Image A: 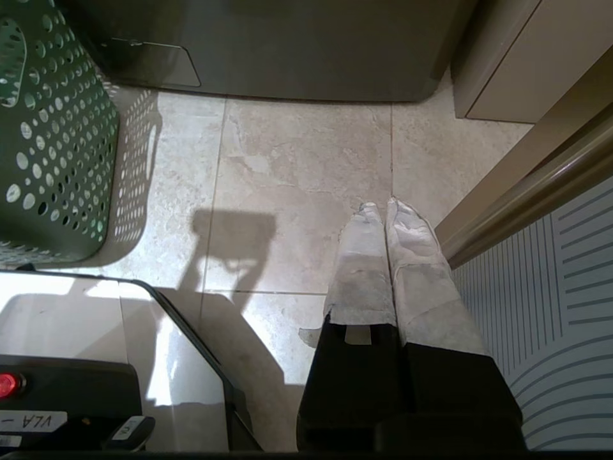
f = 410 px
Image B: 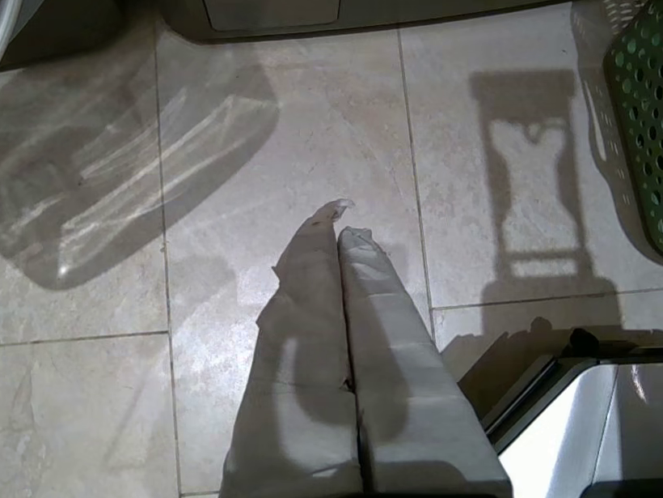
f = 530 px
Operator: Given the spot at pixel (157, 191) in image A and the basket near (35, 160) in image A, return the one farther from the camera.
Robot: It's the spot at pixel (157, 191) in image A.
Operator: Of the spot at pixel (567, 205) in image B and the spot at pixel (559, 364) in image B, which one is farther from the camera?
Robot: The spot at pixel (567, 205) in image B sits farther back.
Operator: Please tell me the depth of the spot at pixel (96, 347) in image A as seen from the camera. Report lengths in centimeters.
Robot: It's about 48.2 cm away.
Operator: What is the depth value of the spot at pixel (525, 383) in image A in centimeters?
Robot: It's roughly 33.4 cm from the lens.
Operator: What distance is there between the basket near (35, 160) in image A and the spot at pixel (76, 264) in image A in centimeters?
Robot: Somewhere around 27.4 cm.
